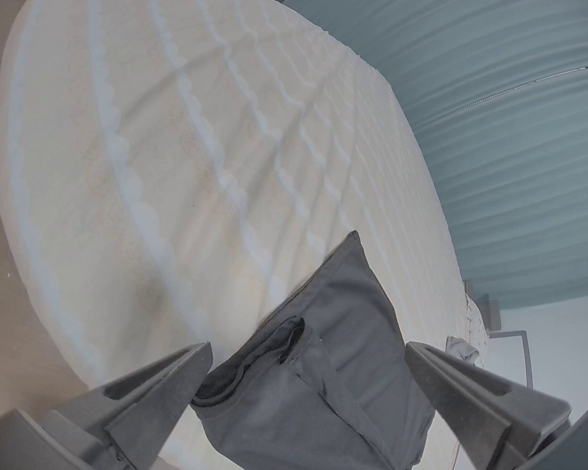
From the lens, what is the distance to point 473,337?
0.89 m

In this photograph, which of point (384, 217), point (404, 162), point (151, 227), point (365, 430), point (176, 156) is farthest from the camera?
point (404, 162)

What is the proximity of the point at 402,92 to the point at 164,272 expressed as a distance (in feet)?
5.76

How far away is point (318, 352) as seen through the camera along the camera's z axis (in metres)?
0.19

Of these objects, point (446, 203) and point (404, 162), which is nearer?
point (404, 162)

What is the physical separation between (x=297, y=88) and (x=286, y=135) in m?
0.12

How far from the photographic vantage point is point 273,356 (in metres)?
0.16

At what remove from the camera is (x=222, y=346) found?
0.472 feet

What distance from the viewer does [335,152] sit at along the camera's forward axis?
1.053 ft

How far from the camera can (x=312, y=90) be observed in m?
0.33

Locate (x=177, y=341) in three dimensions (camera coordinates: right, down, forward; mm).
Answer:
(-81, 72, 124)

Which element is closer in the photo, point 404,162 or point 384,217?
point 384,217

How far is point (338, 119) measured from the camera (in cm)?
36.3

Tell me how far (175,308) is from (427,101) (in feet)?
5.71

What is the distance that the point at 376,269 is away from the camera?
0.33m

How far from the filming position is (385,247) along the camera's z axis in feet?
1.20

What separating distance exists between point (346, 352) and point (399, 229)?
0.31 meters

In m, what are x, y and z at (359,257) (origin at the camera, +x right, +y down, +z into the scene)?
(0.092, 0.032, 0.285)

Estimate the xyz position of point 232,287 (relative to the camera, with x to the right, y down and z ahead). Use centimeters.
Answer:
(-5.0, 4.2, 16.3)

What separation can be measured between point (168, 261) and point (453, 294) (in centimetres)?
112.8

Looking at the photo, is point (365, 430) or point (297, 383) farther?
point (365, 430)

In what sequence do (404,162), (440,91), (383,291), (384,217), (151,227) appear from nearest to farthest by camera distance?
(151,227), (383,291), (384,217), (404,162), (440,91)

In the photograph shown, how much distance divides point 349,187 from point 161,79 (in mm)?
283
